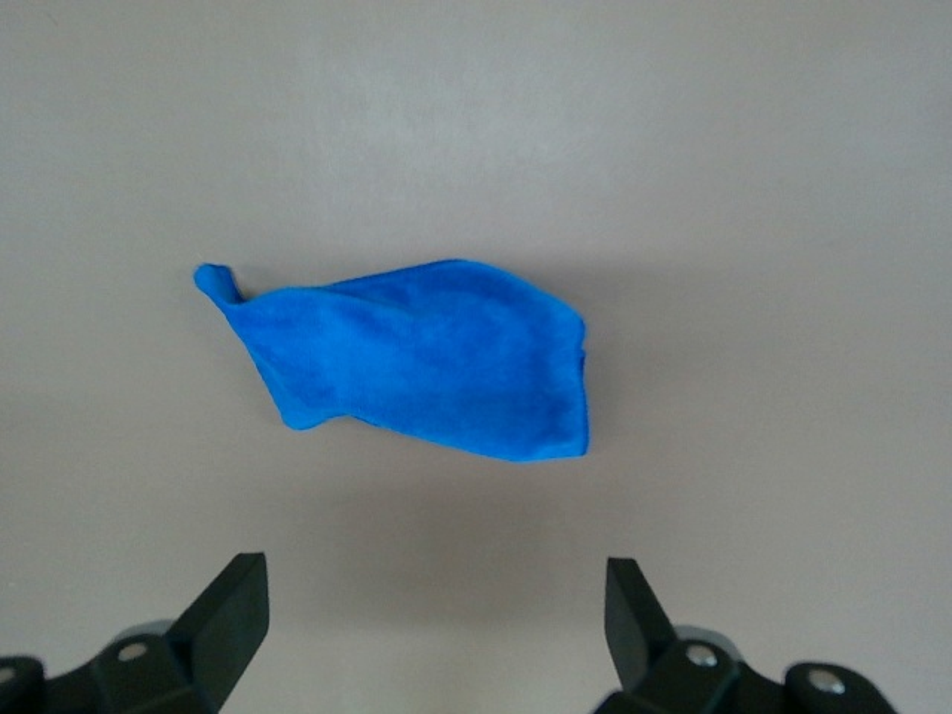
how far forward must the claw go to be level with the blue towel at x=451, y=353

0.265 meters in the pointing direction.

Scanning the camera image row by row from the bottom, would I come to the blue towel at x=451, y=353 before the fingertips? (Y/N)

N.

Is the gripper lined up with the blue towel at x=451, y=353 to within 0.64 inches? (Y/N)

N.

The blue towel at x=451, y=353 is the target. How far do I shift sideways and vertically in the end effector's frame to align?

The gripper should go 0.007 meters left and 0.034 meters up.

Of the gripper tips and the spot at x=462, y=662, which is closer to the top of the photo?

The gripper tips are closer to the top edge than the spot at x=462, y=662.

